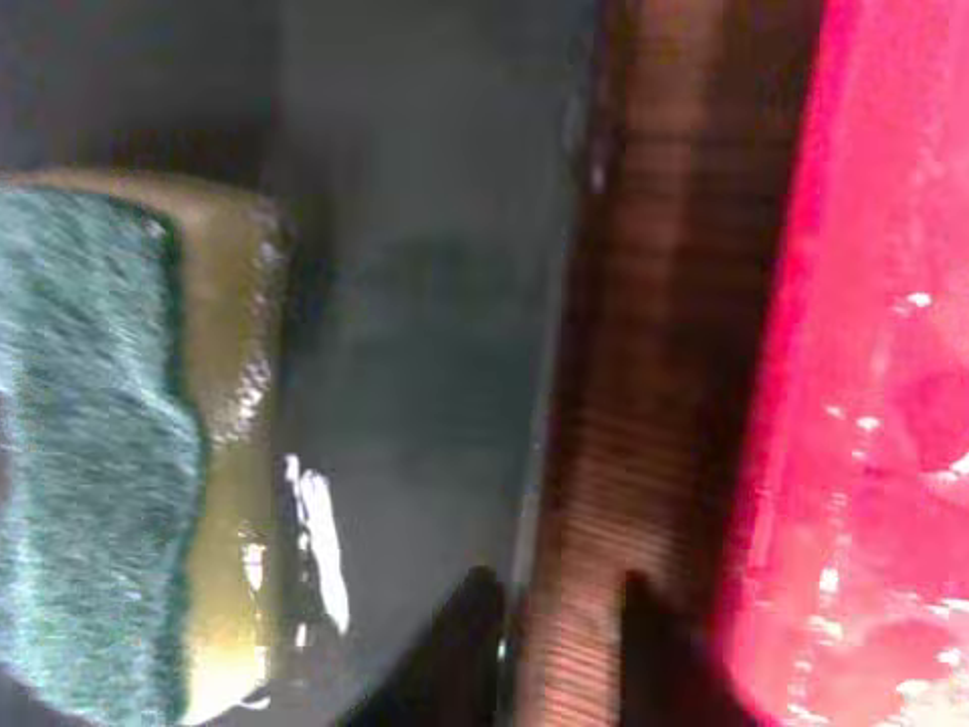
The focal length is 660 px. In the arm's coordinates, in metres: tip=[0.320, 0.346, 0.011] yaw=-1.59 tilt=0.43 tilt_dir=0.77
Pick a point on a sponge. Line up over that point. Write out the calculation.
Sponge: pixel (105, 269)
Going straight down, the gripper lands at: (590, 547)
Error right in the image ≈ -0.072 m
Error up in the image ≈ 0.048 m
Image right, in the arm's axes = (cos(yaw), sin(yaw)) = (cos(-1.59), sin(-1.59)) = (-0.019, -1.000)
Image up, in the arm's axes = (-sin(yaw), cos(yaw)) = (1.000, -0.019)
Move = error right × image right + error up × image up = -0.072 × (-0.019, -1.000) + 0.048 × (1.000, -0.019) = (0.049, 0.071) m
Target = tip + move = (0.320, 0.346) + (0.049, 0.071) = (0.369, 0.417) m
Length of the move = √(0.049² + 0.071²) = 0.086 m
Lined up to begin with (within 0.02 m)? 0.086 ≥ 0.02, so no
